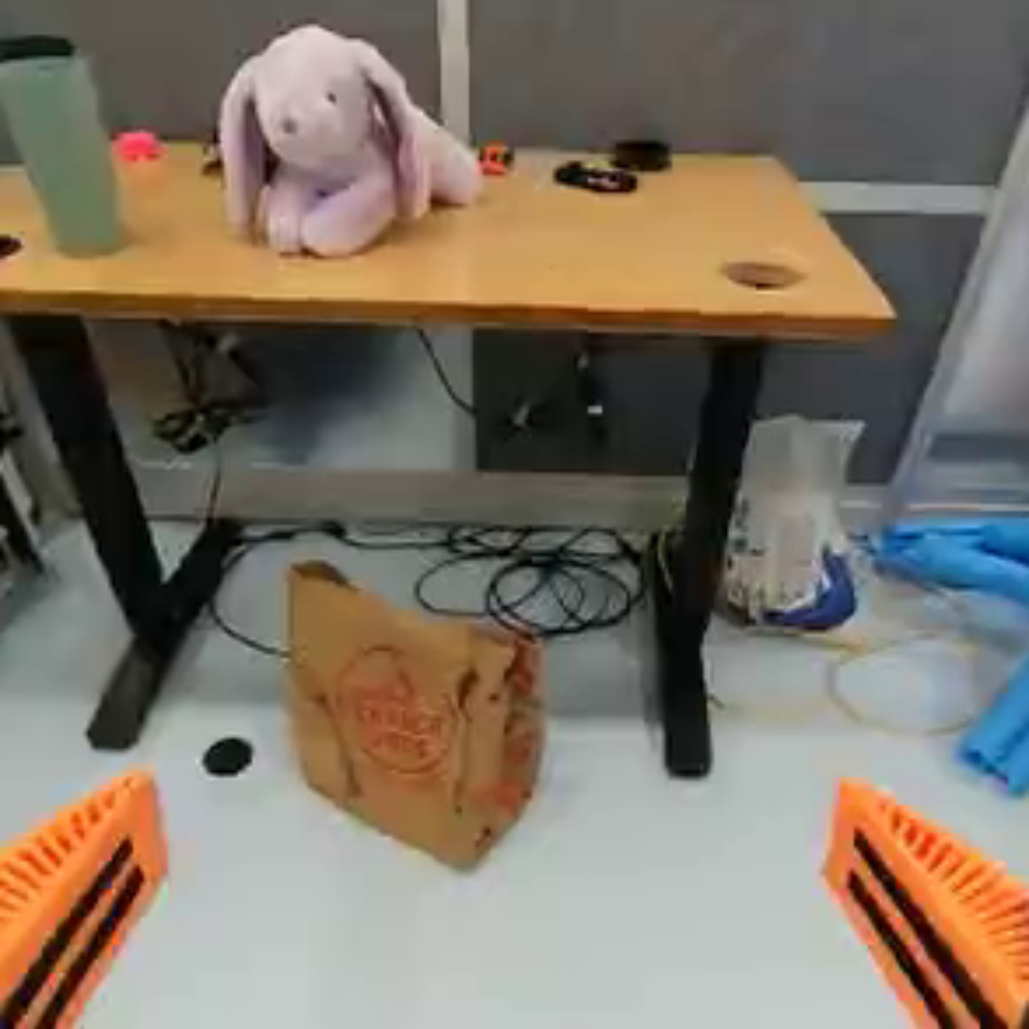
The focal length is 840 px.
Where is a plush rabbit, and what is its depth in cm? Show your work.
Location: (334, 141)
Endpoints: (226, 187), (410, 102)
Size in pixels = sqrt((410 - 226)^2 + (187 - 102)^2) = 203 px
Real size: about 20.4 cm
Depth = focal length * real size / size in pixels = 840 * 20.4 / 203 = 84.4 cm
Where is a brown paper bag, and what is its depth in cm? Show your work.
Location: (418, 736)
Endpoints: (284, 680), (536, 767)
Size in pixels = sqrt((536 - 284)^2 + (767 - 680)^2) = 267 px
Real size: about 36.4 cm
Depth = focal length * real size / size in pixels = 840 * 36.4 / 267 = 114.5 cm
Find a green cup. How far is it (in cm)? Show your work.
Location: (57, 141)
Endpoints: (18, 154), (105, 129)
Size in pixels = sqrt((105 - 18)^2 + (154 - 129)^2) = 91 px
Real size: about 8.5 cm
Depth = focal length * real size / size in pixels = 840 * 8.5 / 91 = 78.5 cm
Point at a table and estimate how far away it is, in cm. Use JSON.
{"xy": [586, 278], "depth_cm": 84.2}
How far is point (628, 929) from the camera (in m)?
1.06
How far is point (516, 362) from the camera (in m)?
1.49
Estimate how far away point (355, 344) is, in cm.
149.1
